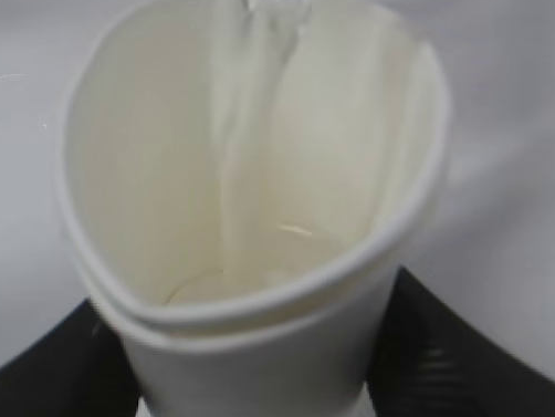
For this photo, is the point at [112, 389] or the point at [513, 29] closer to the camera?

The point at [112, 389].

I need the actual distance from the point at [112, 389] to the point at [49, 308], not the on-screen one.

About 5.4 in.

Verify: the point at [538, 221] has smaller depth from the camera than the point at [122, 259]. Write 1 for yes and 0 for no.

0

Quick one: depth of the point at [461, 391]?

About 2.9 in.

Estimate how far from the lens the point at [113, 123] is.

About 3.9 in.

